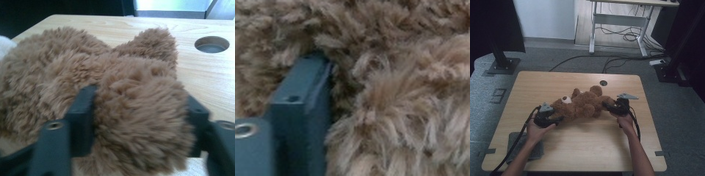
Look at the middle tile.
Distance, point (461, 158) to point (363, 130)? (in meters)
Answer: 0.026 m
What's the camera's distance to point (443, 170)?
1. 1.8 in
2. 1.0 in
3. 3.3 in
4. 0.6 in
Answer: 3.
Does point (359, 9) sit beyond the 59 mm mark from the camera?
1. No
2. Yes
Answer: 2.
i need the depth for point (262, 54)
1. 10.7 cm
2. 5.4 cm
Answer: 1.
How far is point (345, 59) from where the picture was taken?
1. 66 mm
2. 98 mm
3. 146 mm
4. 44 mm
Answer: 2.
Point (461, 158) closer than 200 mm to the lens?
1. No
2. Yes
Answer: 2.
